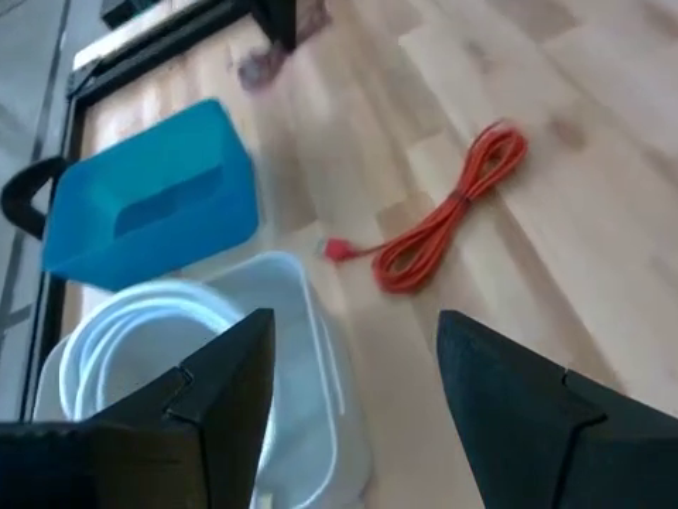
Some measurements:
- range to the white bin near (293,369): 0.325 metres
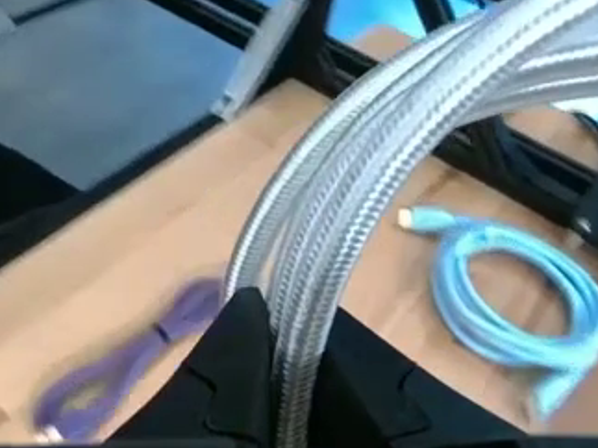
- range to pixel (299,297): 0.086 metres
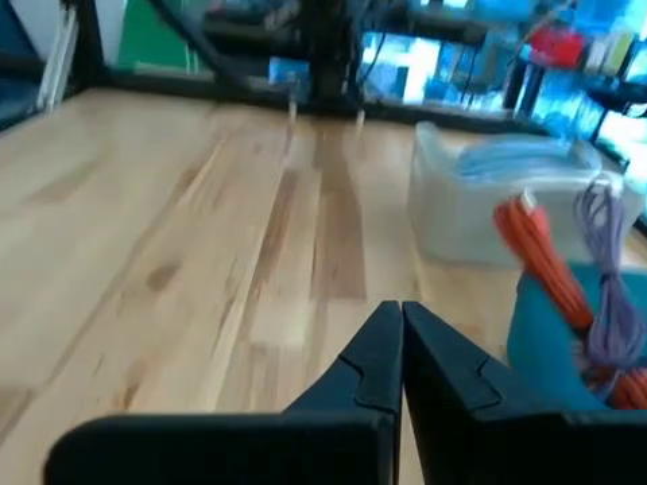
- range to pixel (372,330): 0.086 metres
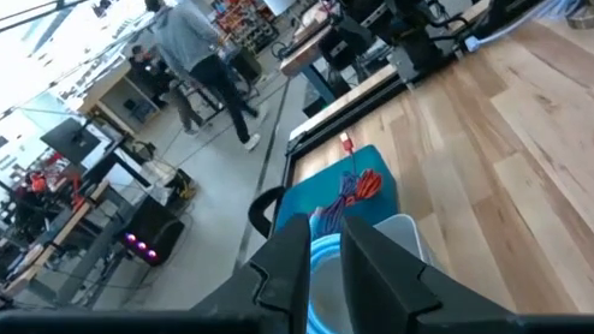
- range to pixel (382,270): 0.073 metres
